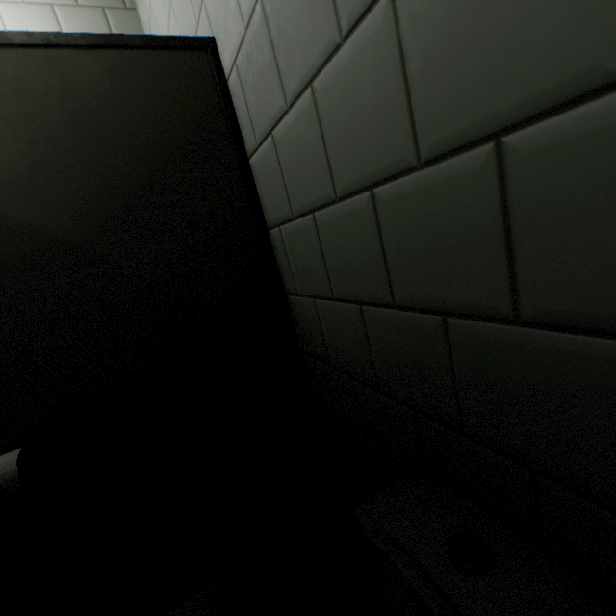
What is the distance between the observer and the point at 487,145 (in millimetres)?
396

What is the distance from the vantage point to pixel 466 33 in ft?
1.23

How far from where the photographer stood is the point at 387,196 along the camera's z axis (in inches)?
22.6

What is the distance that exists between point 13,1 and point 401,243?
2.51 meters

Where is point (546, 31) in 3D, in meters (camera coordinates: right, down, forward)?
(0.24, -0.28, 0.31)

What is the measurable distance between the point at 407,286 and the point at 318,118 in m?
0.42

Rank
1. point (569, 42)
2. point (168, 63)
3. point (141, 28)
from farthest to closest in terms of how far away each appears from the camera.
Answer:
point (141, 28) → point (168, 63) → point (569, 42)

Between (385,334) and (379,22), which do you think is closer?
(379,22)

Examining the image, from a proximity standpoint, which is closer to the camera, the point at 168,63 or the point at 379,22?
the point at 379,22

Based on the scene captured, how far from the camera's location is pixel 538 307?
1.33ft

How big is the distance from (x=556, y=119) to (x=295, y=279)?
0.81m

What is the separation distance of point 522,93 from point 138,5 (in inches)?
96.0

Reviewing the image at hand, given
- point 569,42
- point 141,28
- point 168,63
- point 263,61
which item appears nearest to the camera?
point 569,42

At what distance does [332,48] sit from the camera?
0.58 metres

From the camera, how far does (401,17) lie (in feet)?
1.44

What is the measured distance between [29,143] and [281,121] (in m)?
0.67

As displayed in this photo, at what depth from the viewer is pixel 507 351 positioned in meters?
0.46

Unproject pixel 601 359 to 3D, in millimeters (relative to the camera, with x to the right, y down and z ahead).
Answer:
(345, 61, 363)

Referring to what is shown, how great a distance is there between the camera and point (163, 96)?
94 cm

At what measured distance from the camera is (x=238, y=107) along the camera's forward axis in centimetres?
103

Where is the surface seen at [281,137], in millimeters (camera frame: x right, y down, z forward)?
(-73, -469, 845)

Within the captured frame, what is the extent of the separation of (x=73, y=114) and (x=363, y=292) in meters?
0.93
